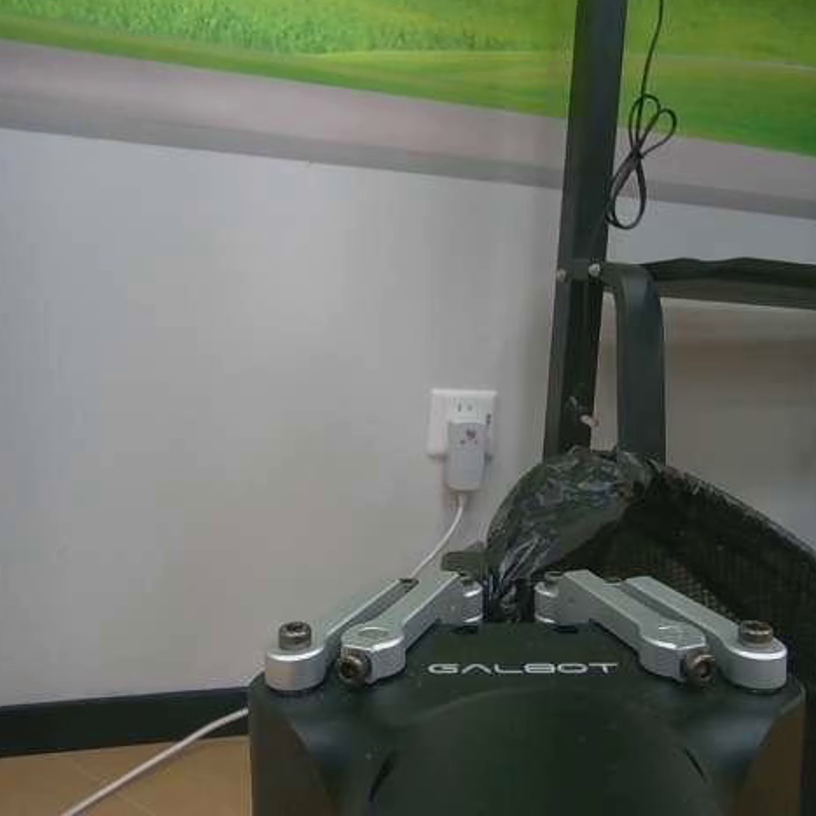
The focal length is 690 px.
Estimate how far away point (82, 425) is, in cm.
76.0
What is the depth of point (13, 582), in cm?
76.4
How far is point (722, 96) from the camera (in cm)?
90.8
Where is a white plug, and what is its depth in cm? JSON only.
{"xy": [465, 467], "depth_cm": 84.4}
